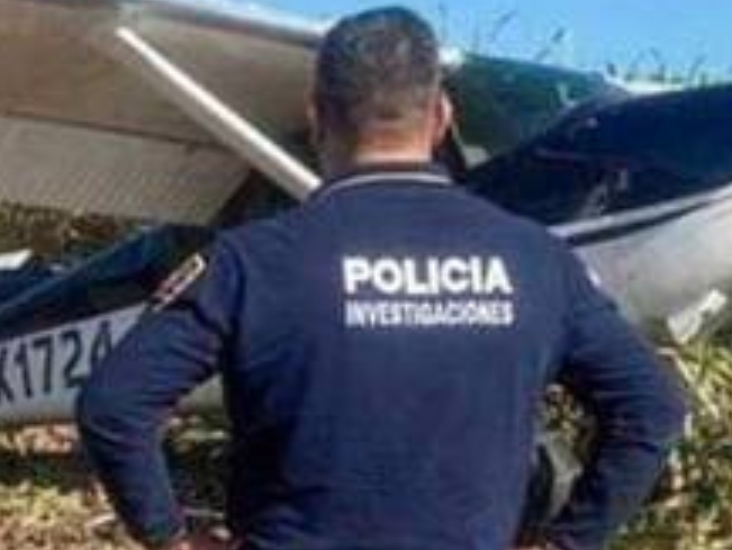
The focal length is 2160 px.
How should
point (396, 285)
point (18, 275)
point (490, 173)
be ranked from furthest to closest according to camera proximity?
point (18, 275), point (490, 173), point (396, 285)

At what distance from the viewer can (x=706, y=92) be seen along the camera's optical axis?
7918mm

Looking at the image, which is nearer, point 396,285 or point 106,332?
point 396,285

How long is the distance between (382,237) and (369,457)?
30 centimetres

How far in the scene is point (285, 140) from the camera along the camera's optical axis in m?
9.97

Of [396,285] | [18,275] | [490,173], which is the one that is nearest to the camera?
[396,285]

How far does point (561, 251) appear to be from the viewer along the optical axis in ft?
10.2

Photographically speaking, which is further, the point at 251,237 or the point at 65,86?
the point at 65,86

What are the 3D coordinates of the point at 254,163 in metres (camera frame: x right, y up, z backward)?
(-0.46, 0.46, -8.99)

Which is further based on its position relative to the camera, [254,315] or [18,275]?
[18,275]

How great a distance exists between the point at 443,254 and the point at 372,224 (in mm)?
105

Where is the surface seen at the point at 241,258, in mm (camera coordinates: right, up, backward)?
(-171, 23, -2959)

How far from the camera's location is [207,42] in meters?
9.02

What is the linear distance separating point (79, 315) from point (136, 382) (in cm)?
680

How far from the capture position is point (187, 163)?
33.2 ft

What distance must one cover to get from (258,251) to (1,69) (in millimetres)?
6727

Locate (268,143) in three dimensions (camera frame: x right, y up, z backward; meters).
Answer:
(-0.41, 0.55, -9.07)

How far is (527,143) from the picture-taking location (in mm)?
8418

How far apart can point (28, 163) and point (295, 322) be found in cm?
763

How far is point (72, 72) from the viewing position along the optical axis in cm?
949

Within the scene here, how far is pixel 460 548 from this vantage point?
2993 millimetres

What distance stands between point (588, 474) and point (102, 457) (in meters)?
0.73

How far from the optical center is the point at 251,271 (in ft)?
9.65
